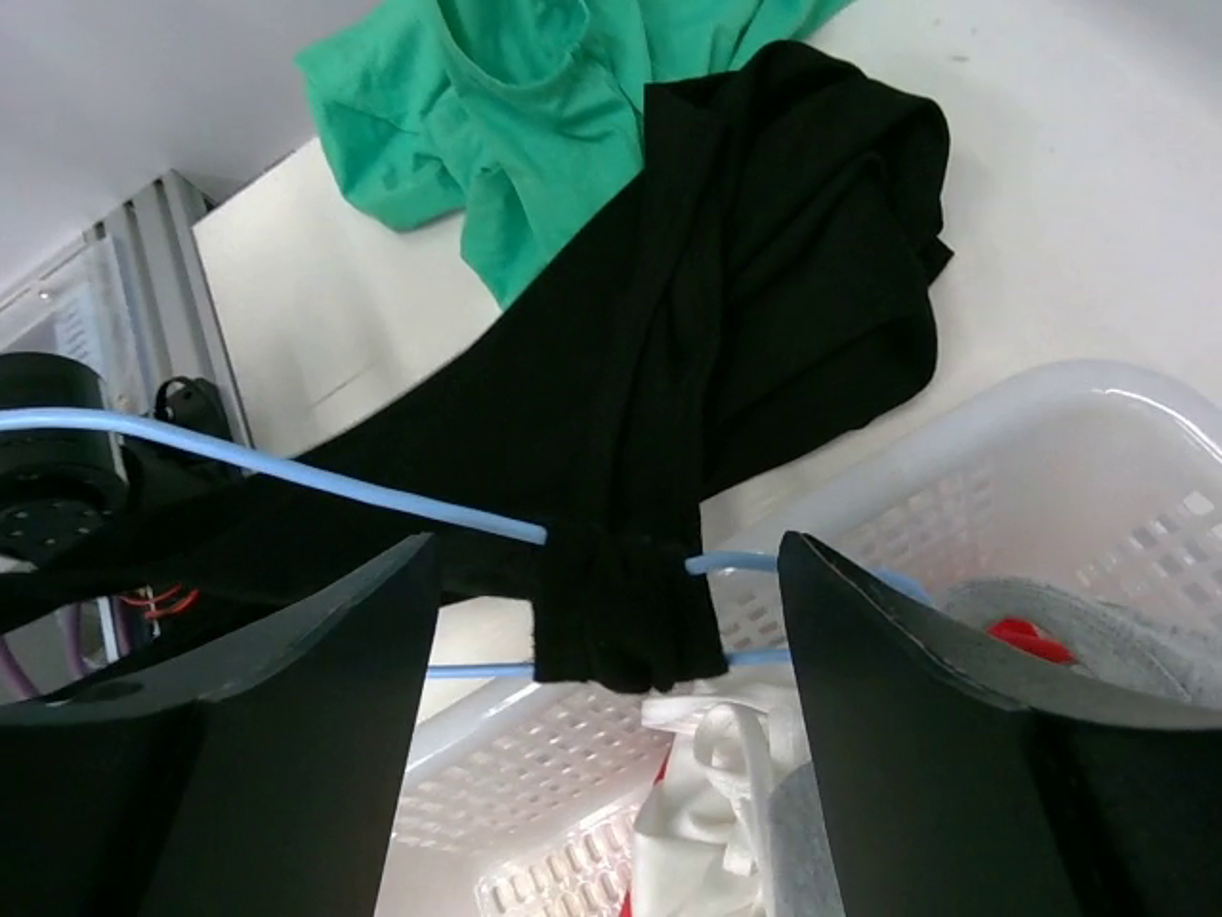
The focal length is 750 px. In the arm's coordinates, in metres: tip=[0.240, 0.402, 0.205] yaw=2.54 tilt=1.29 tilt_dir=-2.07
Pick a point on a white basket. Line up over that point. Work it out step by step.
White basket: at (1075, 478)
Spot straight below the gripper: (685, 619)
Gap right in the picture ~ 0.117 m
Gap up in the picture ~ 0.047 m
Picture right, in the arm's axes = (cos(yaw), sin(yaw)) = (cos(2.54), sin(2.54)) = (-0.824, 0.566)
Picture up, in the arm's axes = (-sin(yaw), cos(yaw)) = (-0.566, -0.824)
Move = gap right * picture right + gap up * picture up = 0.117 * (-0.824, 0.566) + 0.047 * (-0.566, -0.824) = (-0.123, 0.027) m
Target = tip + move = (0.240, 0.402) + (-0.123, 0.027) = (0.117, 0.429) m
Distance to move = sqrt((-0.123)**2 + 0.027**2) = 0.126 m
Lined up before moving (within 0.02 m)? 0.126 >= 0.02, so no
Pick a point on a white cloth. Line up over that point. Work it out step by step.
White cloth: at (739, 734)
Spot straight below the gripper: (685, 619)
Gap right in the picture ~ 0.009 m
Gap up in the picture ~ -0.029 m
Picture right, in the arm's axes = (cos(yaw), sin(yaw)) = (cos(2.54), sin(2.54)) = (-0.824, 0.566)
Picture up, in the arm's axes = (-sin(yaw), cos(yaw)) = (-0.566, -0.824)
Move = gap right * picture right + gap up * picture up = 0.009 * (-0.824, 0.566) + (-0.029) * (-0.566, -0.824) = (0.009, 0.029) m
Target = tip + move = (0.240, 0.402) + (0.009, 0.029) = (0.249, 0.431) m
Distance to move = sqrt(0.009**2 + 0.029**2) = 0.030 m
Lined up before moving (within 0.02 m)? 0.030 >= 0.02, so no
